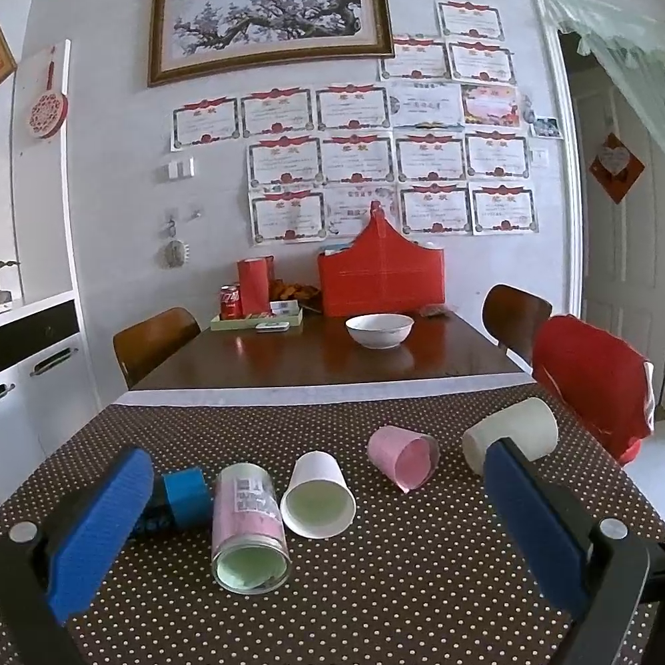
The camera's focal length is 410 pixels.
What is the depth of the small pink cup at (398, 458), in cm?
46.9
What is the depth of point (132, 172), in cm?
148.0
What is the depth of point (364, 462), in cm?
52.0
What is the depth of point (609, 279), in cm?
207.5
